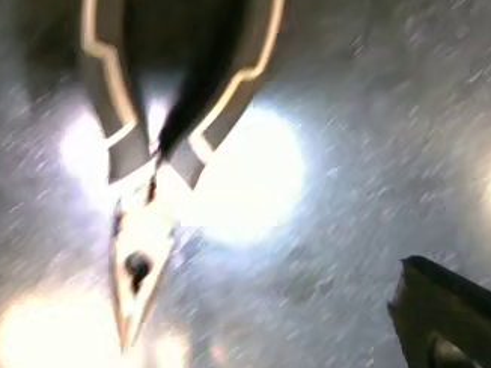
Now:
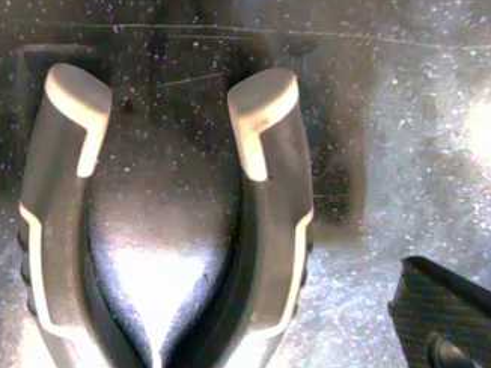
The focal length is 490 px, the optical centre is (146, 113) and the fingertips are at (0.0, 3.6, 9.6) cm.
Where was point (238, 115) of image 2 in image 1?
out of view
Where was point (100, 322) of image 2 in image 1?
[128, 55]
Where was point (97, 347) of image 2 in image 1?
[123, 71]
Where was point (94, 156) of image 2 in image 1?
out of view
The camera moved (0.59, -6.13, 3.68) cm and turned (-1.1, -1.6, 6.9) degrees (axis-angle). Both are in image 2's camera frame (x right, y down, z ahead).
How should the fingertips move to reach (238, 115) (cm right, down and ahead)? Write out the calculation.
Match in image 1: out of view, so can't triangulate
Depth ≈ 8.3 cm
Right of the camera = (x - centre x) * depth / focal length = (238 - 146) * 8.3 / 490 = 1.6 cm
Down from the camera = (y - centre y) * depth / focal length = (115 - 113) * 8.3 / 490 = 0.0 cm
From the fingertips = (right, down, depth) - fingertips = (1.6, 0.0, 8.3) - (0.0, 3.6, 9.6) = (1.6, -3.6, -1.3) cm
Between the fingers? no
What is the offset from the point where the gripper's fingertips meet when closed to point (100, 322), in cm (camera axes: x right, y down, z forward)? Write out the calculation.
Match in image 1: (128, 55)
Lens distortion: small
With the camera's turn undone = (128, 55) rotated by (1.1, 1.6, -6.9) degrees = (134, 47)
Parallax in y = 47 - 322 = -275 px
Pixels from centre = 47 - 113 = -66 px
Depth = (focal length * move down - pixels from centre * move ahead) / parallax = (490 * (-6.13) - (-66) * 3.68) / (-275) = (-3003.7 - (-242.88)) / (-275) = -2760.82 / (-275) = 10.0 cm
Right of the camera = (x - centre x) * depth / focal length = (100 - 146) * 10.0 / 490 = -0.9 cm
Down from the camera = (y - centre y) * depth / focal length = (322 - 113) * 10.0 / 490 = 4.3 cm
From the fingertips = (right, down, depth) - fingertips = (-0.9, 4.3, 10.0) - (0.0, 3.6, 9.6) = (-0.9, 0.7, 0.4) cm
Between the fingers? yes
